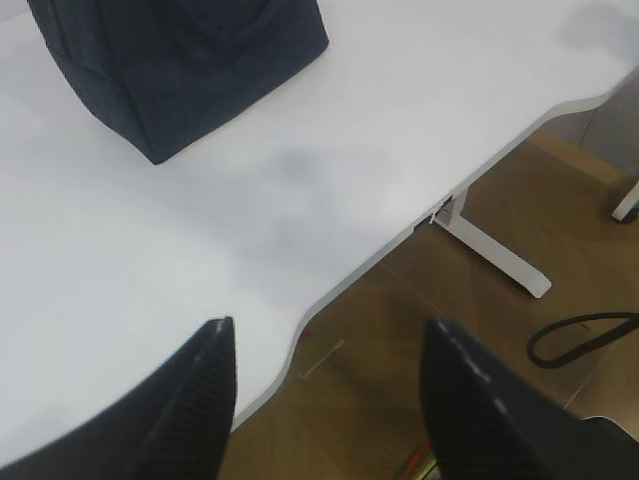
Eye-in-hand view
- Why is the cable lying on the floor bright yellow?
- It isn't yellow; it's black.
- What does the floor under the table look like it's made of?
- It looks like wood or a wood-look material.
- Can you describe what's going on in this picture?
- The view looks down at a white table with a wavy edge, with a dark, boxy fabric-like item on top of it. Below the table there is a brown floor with a black cable and a light-coloured table foot. Two blurry dark gripper fingers poke in from the bottom of the view.
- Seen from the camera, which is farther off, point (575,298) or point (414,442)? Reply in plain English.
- The farther one is point (575,298).
